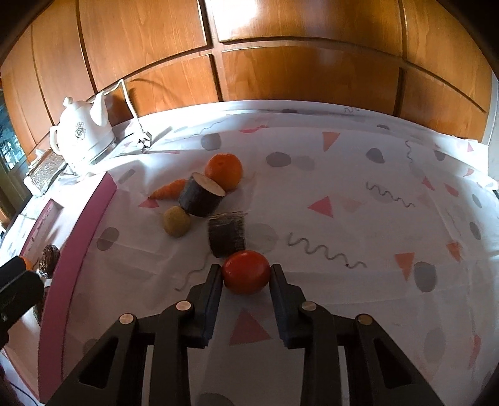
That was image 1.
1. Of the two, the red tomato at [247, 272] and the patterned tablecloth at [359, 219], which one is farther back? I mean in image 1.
the patterned tablecloth
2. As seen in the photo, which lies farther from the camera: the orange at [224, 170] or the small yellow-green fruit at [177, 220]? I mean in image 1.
the orange
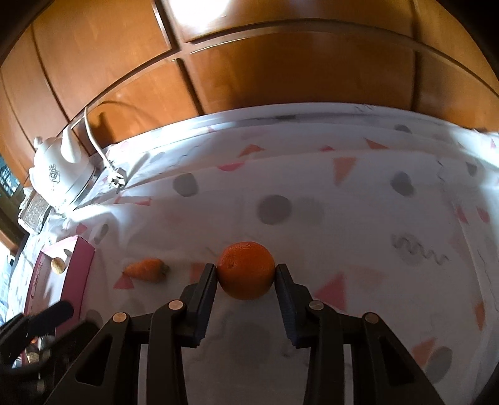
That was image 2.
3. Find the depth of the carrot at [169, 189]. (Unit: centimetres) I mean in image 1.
19.1 cm
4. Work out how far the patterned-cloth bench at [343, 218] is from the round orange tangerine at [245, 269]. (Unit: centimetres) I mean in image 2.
9.5 cm
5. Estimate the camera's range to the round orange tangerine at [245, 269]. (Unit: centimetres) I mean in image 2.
10.8 cm
